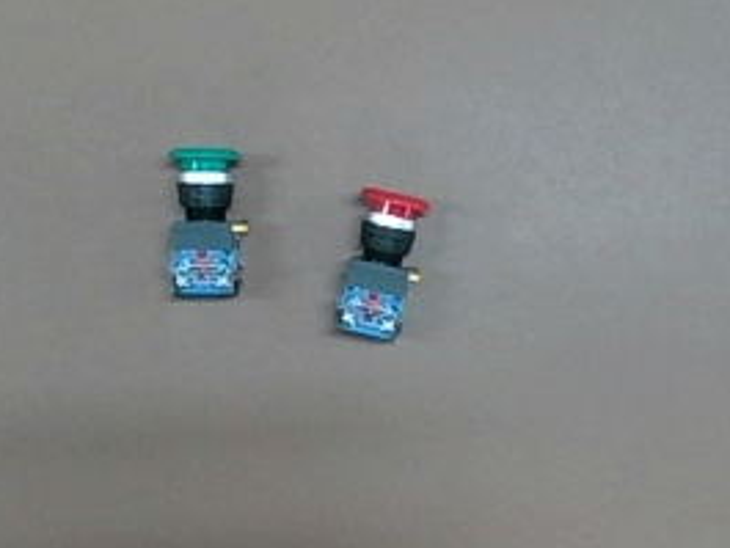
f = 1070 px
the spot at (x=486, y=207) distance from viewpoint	0.590 metres.
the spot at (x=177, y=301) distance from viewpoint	0.598 metres.
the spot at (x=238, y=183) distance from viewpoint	0.596 metres.
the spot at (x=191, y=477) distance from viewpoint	0.599 metres.
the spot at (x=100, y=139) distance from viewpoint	0.599 metres.
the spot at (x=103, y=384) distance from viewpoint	0.601 metres.
